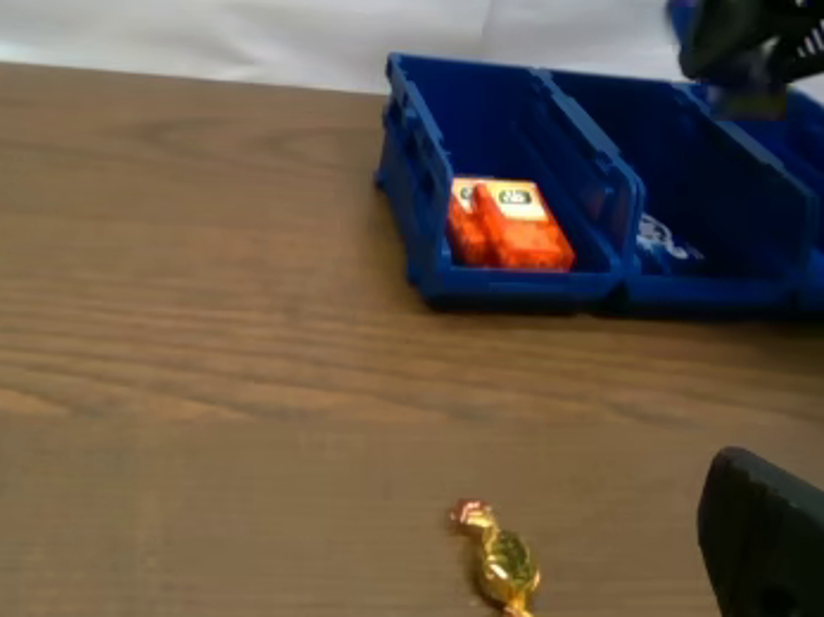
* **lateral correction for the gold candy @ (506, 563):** Right.
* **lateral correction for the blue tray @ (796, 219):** Right.
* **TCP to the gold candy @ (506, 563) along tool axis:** 12 centimetres.
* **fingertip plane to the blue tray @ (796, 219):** 29 centimetres.
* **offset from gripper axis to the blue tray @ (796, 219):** Right: 23 centimetres, down: 11 centimetres.
